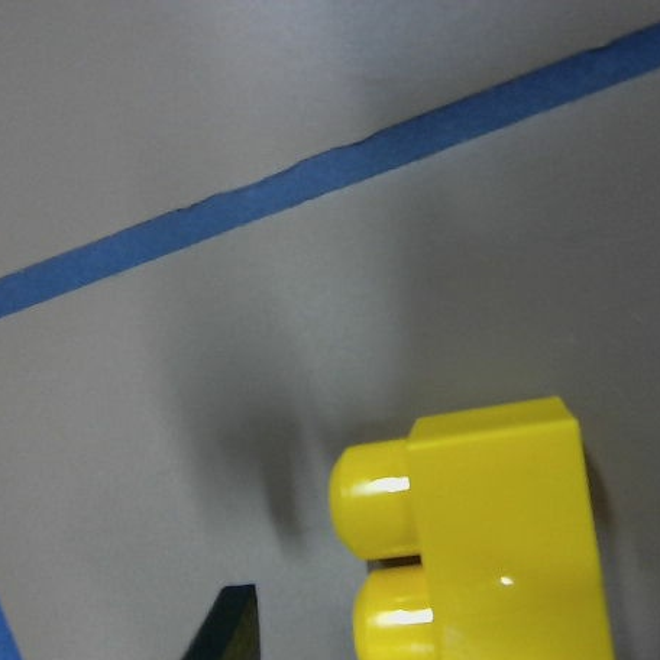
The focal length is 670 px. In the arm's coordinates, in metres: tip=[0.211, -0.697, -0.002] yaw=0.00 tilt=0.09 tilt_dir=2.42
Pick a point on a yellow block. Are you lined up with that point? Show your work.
Yellow block: at (505, 556)
Going straight down, the gripper lands at: (466, 590)
Error right in the picture ≈ 0.008 m
Error up in the picture ≈ 0.019 m
Picture right, in the arm's axes = (cos(yaw), sin(yaw)) = (cos(0.00), sin(0.00)) = (1.000, 0.000)
Picture up, in the arm's axes = (-sin(yaw), cos(yaw)) = (0.000, 1.000)
Move = error right · picture right + error up · picture up = 0.008 · (1.000, 0.000) + 0.019 · (0.000, 1.000) = (0.008, 0.019) m
Target = tip + move = (0.211, -0.697) + (0.008, 0.019) = (0.219, -0.678) m
Length of the move = √(0.008² + 0.019²) = 0.021 m
Lined up (within 0.02 m)? 0.021 ≥ 0.02, so no
